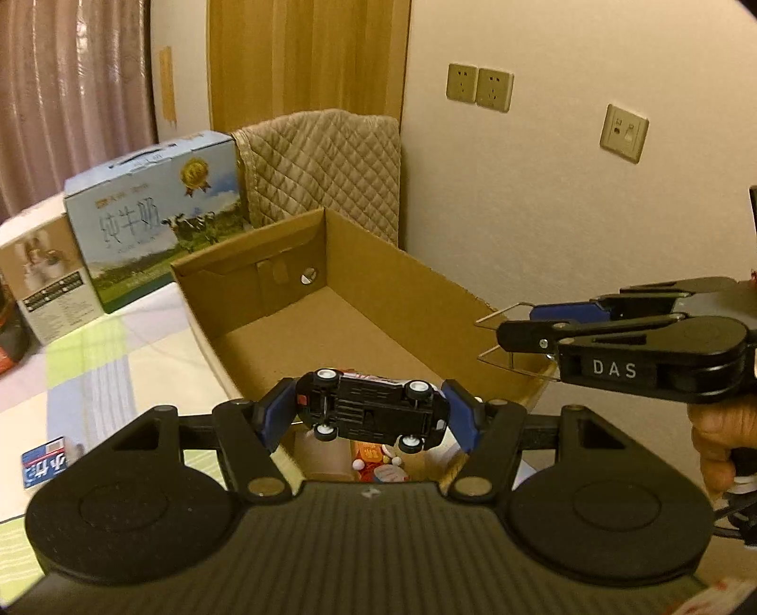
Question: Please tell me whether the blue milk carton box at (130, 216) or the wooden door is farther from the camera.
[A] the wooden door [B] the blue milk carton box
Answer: A

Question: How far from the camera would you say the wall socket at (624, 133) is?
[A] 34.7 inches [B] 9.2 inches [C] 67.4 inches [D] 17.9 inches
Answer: D

